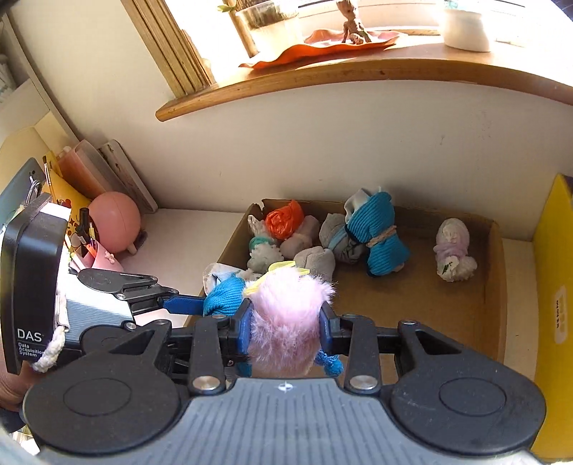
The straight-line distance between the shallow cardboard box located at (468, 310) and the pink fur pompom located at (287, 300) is two hundred millimetres.
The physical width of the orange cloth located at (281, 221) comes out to forty-four millimetres.
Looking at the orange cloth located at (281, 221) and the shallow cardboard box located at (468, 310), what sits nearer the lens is the shallow cardboard box.
